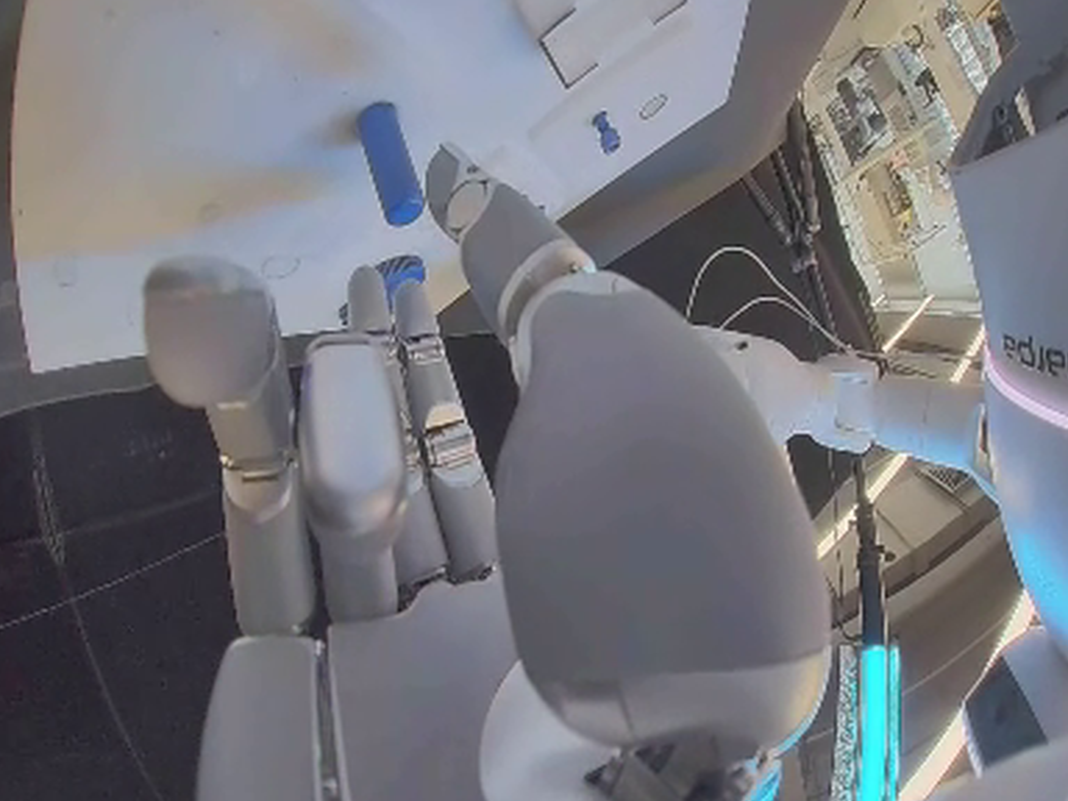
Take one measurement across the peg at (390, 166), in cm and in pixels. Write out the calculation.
Actual size ≈ 4.4 cm
Endpoints: (371, 104), (409, 223)
Size in the image = √((409 - 371)² + (223 - 104)²) = 125 px
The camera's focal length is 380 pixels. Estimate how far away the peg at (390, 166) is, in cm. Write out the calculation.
Distance = focal length × actual size / size in the image = 380 × 4.4 / 125 = 13.4 cm
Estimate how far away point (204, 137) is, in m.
0.098
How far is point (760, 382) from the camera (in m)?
0.359
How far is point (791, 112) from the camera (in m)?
0.551
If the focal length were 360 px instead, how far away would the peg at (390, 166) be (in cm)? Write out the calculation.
Distance = focal length × actual size / size in the image = 360 × 4.4 / 125 = 12.7 cm
